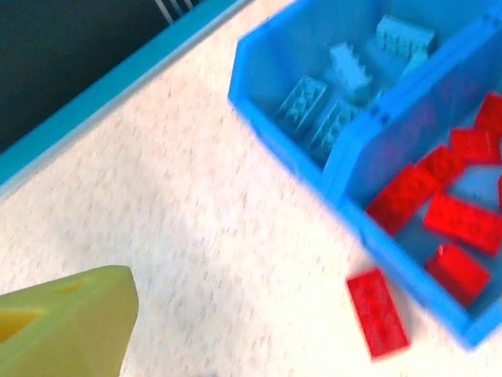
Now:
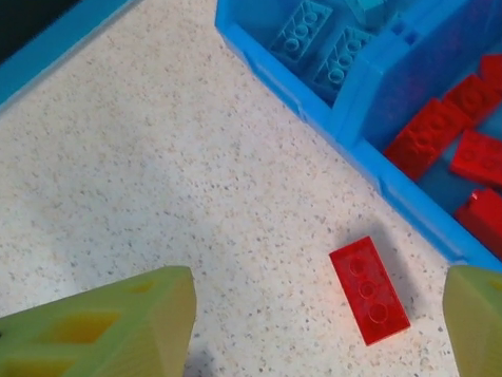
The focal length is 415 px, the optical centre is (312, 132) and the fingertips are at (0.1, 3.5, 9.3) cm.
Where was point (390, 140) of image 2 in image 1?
[372, 199]
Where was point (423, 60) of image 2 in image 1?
[398, 135]
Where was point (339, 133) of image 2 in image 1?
[327, 192]
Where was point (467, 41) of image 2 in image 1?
[437, 118]
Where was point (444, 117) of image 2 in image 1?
[418, 181]
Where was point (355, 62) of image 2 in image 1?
[340, 137]
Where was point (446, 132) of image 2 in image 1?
[420, 193]
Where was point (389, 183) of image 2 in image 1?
[369, 236]
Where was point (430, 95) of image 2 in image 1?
[407, 162]
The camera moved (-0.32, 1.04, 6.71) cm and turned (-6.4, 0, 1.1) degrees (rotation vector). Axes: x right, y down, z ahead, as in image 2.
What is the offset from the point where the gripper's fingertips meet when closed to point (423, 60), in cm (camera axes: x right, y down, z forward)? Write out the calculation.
Same point in image 1: (398, 135)
Lens distortion: small
With the camera's turn undone = (398, 135) rotated by (6.4, 0, -1.1) degrees = (398, 87)
Parallax in y = 87 - 60 = 27 px
Pixels from centre = 87 - 132 = -45 px
Depth = (focal length * move down - pixels from centre * move ahead) / parallax = (415 * 1.04 - (-45) * 6.71) / 27 = (431.6 - (-301.95)) / 27 = 733.55 / 27 = 27.2 cm
Right of the camera = (x - centre x) * depth / focal length = (423 - 312) * 27.2 / 415 = 7.3 cm
Down from the camera = (y - centre y) * depth / focal length = (60 - 132) * 27.2 / 415 = -4.7 cm
Offset = (right, down, depth) - fingertips = (7.3, -4.7, 27.2) - (0.1, 3.5, 9.3) = (7.2, -8.2, 17.9) cm
Between the fingers? no
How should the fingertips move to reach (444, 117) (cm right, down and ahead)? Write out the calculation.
Same point in image 1: (418, 181)
Lens distortion: small
With the camera's turn undone = (418, 181) rotated by (6.4, 0, -1.1) degrees = (418, 132)
Parallax in x = 418 - 444 = -26 px
Pixels from centre = 418 - 312 = 106 px
Depth = (focal length * move right - pixels from centre * move ahead) / parallax = (415 * (-0.32) - 106 * 6.71) / (-26) = (-132.8 - 711.26) / (-26) = -844.06 / (-26) = 32.5 cm
Right of the camera = (x - centre x) * depth / focal length = (444 - 312) * 32.5 / 415 = 10.3 cm
Down from the camera = (y - centre y) * depth / focal length = (117 - 132) * 32.5 / 415 = -1.2 cm
Offset = (right, down, depth) - fingertips = (10.3, -1.2, 32.5) - (0.1, 3.5, 9.3) = (10.2, -4.7, 23.2) cm
Between the fingers? no
